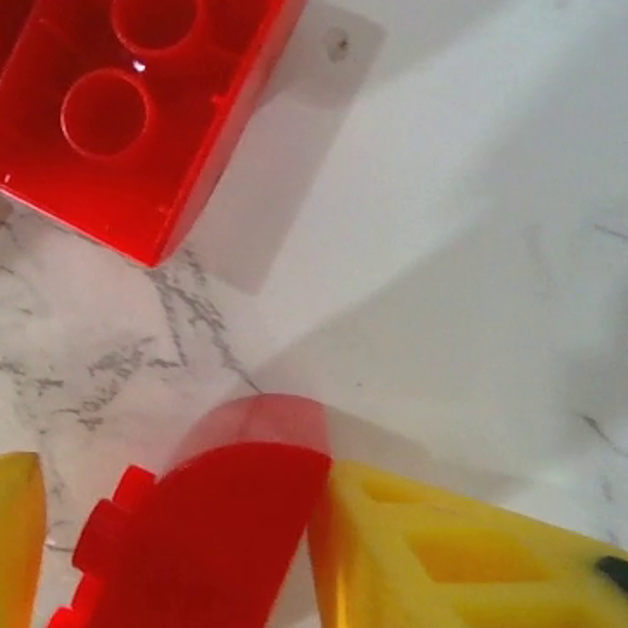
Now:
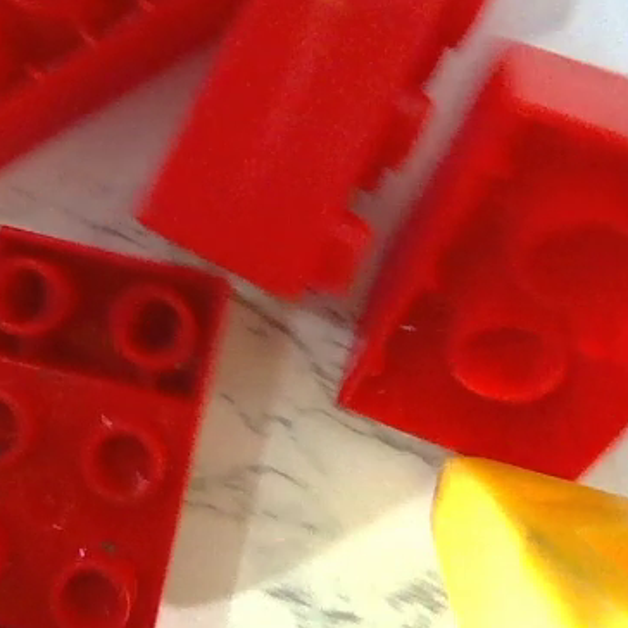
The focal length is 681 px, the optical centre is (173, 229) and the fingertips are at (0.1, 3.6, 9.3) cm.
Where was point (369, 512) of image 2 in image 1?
[76, 300]
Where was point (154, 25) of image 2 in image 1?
out of view
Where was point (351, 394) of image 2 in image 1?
out of view
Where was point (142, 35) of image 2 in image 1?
out of view
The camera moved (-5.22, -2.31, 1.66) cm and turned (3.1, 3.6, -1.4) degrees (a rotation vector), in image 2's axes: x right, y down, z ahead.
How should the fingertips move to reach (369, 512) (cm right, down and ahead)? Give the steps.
Match in image 1: (76, 300)
Lens distortion: small
With the camera's turn undone = (76, 300) rotated by (-3.1, -3.6, 1.4) degrees = (29, 336)
Shift in x = 29 − 369 = -340 px
Pixels from centre = 29 − 173 = -144 px
Depth = (focal length × move right − pixels from centre × move ahead) ÷ shift = (681 × (-5.22) − (-144) × 1.66) ÷ (-340) = (-3554.82 − (-239.04)) ÷ (-340) = -3315.78 ÷ (-340) = 9.8 cm
Right of the camera = (x − centre x) × depth ÷ focal length = (369 − 173) × 9.8 ÷ 681 = 2.8 cm
Down from the camera = (y − centre y) × depth ÷ focal length = (512 − 229) × 9.8 ÷ 681 = 4.1 cm
From the fingertips = (right, down, depth) − fingertips = (2.8, 4.1, 9.8) − (0.1, 3.6, 9.3) = (2.7, 0.5, 0.5) cm
Is that point where the fingertips would close? maybe
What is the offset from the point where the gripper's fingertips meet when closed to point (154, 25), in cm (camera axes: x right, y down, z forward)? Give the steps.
Match in image 1: out of view, so can't triangulate
Depth ≈ 8.6 cm
Right of the camera = (x − centre x) × depth ÷ focal length = (154 − 173) × 8.6 ÷ 681 = -0.2 cm
Down from the camera = (y − centre y) × depth ÷ focal length = (25 − 229) × 8.6 ÷ 681 = -2.6 cm
From the fingertips = (right, down, depth) − fingertips = (-0.2, -2.6, 8.6) − (0.1, 3.6, 9.3) = (-0.3, -6.2, -0.7) cm
Is that point where the fingertips would close? no
